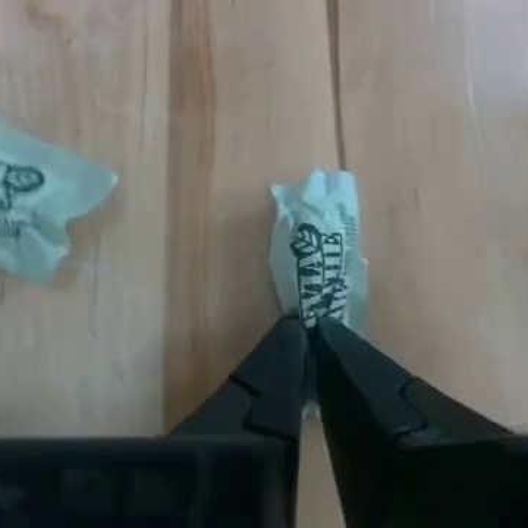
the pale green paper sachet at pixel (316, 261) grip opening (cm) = 2.1
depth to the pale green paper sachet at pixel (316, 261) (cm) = 10.8
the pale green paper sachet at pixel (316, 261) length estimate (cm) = 3.6
